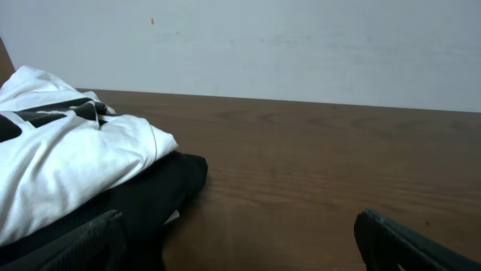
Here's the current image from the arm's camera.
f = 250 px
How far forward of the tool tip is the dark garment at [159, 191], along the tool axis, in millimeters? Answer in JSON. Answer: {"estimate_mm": 108}
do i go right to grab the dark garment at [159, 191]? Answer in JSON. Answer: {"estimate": false}
